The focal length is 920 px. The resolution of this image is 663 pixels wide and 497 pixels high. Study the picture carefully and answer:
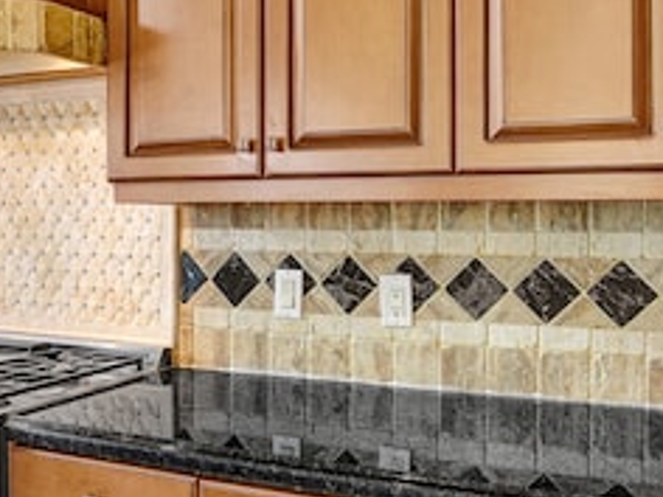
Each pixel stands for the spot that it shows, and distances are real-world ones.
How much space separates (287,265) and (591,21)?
93 cm

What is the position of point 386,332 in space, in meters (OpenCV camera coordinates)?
(0.12, 0.20, 2.18)

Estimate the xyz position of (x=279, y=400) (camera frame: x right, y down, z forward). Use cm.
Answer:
(-12, 33, 203)

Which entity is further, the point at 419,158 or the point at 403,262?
the point at 403,262

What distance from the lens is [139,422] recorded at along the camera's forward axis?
1.80 meters

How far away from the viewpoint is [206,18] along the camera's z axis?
1.97m

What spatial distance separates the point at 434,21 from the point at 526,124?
271 millimetres

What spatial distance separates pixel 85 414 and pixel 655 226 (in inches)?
48.8

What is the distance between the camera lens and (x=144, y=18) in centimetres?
204

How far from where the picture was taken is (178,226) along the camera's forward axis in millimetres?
2363

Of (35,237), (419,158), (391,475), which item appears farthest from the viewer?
(35,237)

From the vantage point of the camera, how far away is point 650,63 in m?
1.66

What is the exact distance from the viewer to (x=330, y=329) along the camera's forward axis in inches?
88.0

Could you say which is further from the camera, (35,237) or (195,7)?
(35,237)

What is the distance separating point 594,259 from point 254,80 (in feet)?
2.68

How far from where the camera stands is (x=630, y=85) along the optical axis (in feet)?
5.45

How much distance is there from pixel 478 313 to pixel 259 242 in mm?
565

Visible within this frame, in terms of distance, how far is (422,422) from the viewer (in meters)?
1.86

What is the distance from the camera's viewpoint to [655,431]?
1.82 metres

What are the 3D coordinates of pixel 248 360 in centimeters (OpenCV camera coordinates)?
(-22, 28, 231)

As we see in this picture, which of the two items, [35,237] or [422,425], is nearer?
[422,425]

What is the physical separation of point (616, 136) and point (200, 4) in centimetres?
91

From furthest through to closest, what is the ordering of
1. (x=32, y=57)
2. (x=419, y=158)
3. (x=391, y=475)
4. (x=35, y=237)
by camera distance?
(x=35, y=237)
(x=32, y=57)
(x=419, y=158)
(x=391, y=475)
